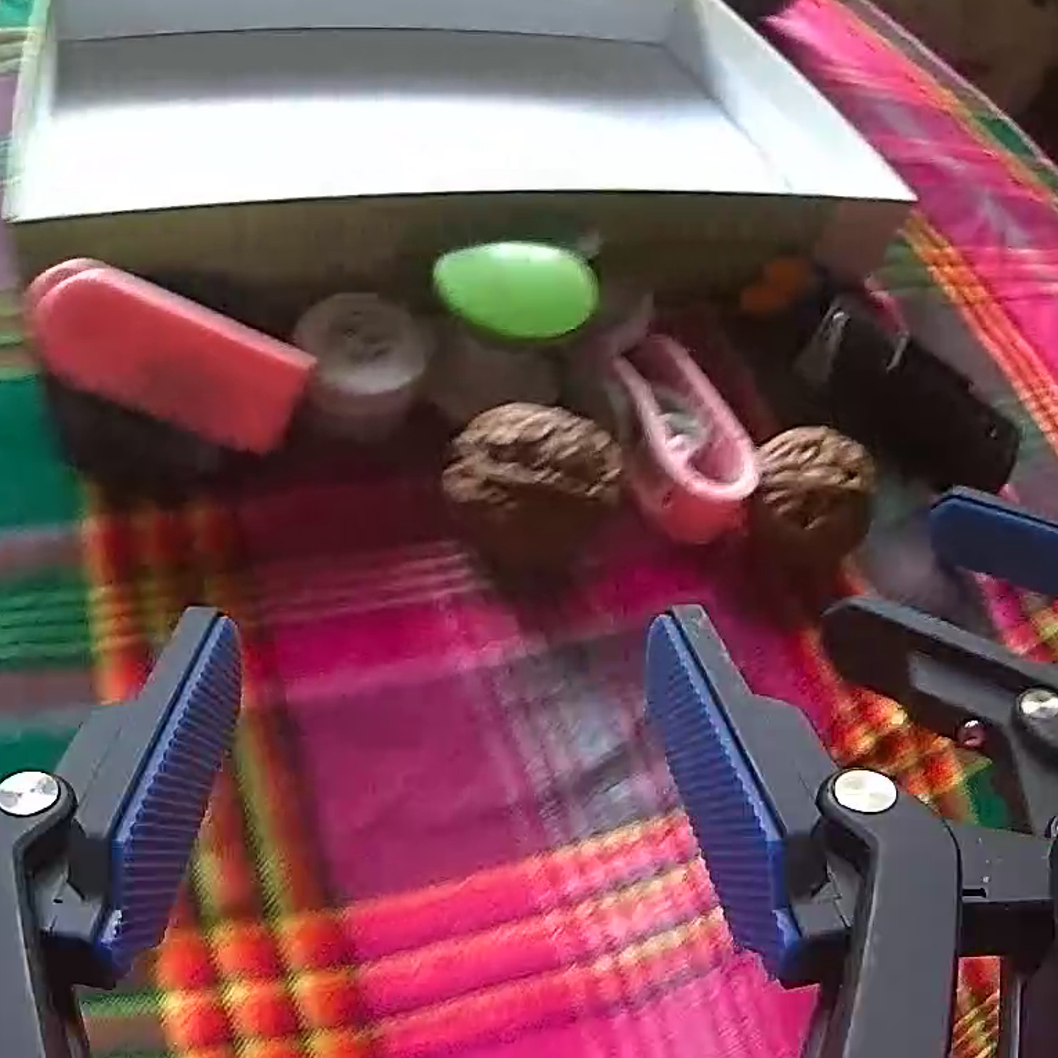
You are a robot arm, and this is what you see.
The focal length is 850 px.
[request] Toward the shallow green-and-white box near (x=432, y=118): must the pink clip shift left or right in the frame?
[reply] Left.
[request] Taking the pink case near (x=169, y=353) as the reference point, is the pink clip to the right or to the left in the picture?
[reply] Right.
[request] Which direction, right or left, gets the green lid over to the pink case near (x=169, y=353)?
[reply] Left.
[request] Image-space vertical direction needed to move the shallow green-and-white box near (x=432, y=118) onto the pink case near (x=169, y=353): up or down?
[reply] Down.
